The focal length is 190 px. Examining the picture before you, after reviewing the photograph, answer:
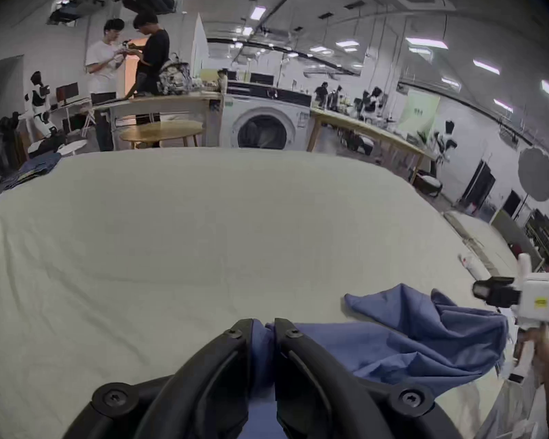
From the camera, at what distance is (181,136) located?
124.1cm

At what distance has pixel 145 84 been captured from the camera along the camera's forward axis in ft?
3.485

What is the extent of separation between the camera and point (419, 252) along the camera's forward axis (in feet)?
1.527

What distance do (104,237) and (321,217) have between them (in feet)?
1.601

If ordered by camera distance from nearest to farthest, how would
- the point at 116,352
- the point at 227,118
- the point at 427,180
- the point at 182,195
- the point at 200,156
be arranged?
the point at 116,352, the point at 182,195, the point at 200,156, the point at 227,118, the point at 427,180

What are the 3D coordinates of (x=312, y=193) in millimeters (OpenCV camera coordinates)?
(111, -76, 571)

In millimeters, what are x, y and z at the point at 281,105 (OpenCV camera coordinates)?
(57, -760, 1165)

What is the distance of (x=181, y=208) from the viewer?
39.7 cm

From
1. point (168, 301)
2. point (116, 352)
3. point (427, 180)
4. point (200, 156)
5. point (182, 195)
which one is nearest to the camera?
point (116, 352)

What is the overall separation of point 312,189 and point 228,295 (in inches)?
16.91

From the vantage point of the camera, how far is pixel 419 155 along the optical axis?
5.740 ft

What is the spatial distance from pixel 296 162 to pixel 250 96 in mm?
681

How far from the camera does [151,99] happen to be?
3.105 feet

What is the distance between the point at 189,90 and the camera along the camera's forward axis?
1.124 metres

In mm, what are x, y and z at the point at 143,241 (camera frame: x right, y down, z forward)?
(-236, 37, 299)

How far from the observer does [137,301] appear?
21.5 centimetres

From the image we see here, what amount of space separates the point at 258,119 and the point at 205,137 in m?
0.487

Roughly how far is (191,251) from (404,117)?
19.338ft

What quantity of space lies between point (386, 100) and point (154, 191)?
7355 millimetres

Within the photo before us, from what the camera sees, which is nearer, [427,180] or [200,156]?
[200,156]

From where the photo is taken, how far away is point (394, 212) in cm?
62.1

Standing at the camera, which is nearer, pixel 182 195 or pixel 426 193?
pixel 182 195
